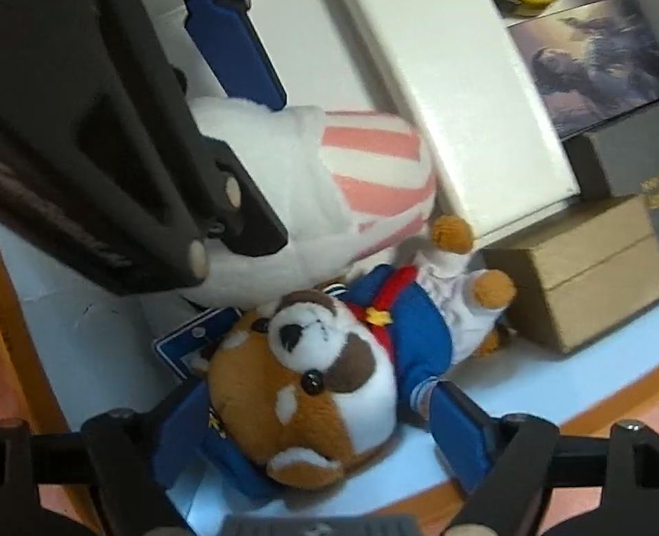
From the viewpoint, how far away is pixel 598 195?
7.82 inches

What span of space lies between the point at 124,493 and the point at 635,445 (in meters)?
0.08

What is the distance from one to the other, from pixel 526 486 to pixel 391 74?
7.11 inches

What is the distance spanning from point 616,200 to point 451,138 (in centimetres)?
7.3

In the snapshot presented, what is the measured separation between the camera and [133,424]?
9.0cm

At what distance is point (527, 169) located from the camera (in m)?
0.20

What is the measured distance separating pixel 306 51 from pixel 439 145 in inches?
3.22

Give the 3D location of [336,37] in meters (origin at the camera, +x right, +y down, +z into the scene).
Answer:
(0.004, -0.111, 0.228)

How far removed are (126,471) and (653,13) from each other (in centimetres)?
27.4

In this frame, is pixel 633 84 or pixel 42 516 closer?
pixel 42 516

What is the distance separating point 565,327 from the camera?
17.2 cm

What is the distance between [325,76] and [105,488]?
0.681 ft

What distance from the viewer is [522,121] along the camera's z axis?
19.9 cm

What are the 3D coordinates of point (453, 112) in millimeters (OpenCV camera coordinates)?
(52, -65, 201)

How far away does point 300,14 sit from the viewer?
0.23 meters

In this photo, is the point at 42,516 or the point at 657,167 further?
the point at 657,167

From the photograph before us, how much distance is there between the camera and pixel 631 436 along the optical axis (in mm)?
77

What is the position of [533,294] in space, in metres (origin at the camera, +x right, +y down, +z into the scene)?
(0.077, 0.010, 0.182)

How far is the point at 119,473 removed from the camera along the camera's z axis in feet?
0.23

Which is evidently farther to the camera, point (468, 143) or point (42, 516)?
point (468, 143)

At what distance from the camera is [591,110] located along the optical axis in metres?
0.20
